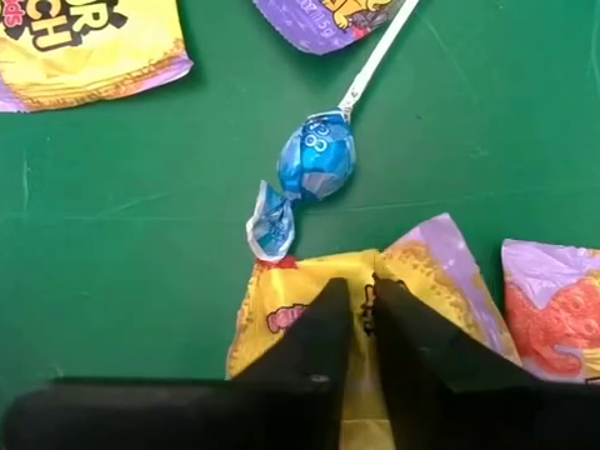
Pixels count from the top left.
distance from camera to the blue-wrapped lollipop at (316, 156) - 0.10 m
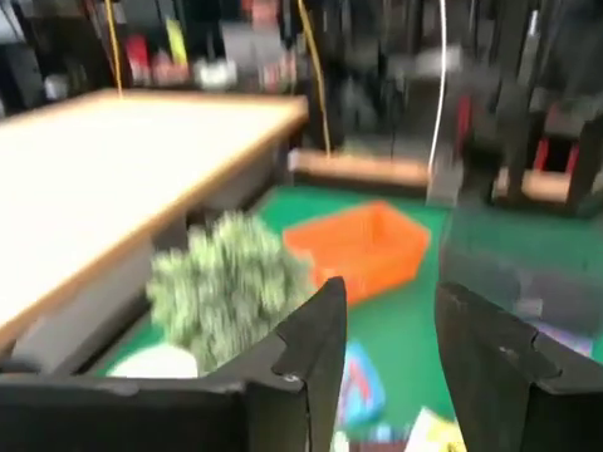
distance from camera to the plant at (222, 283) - 0.33 m
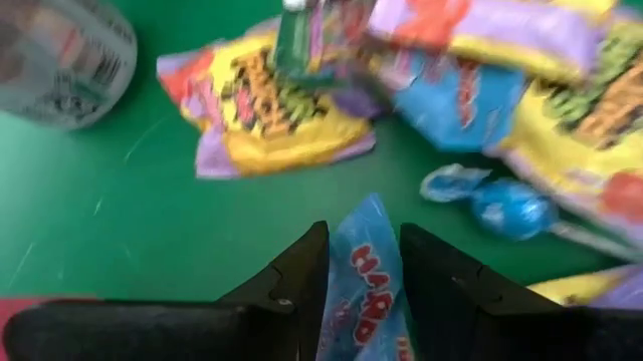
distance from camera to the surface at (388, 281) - 0.12 m
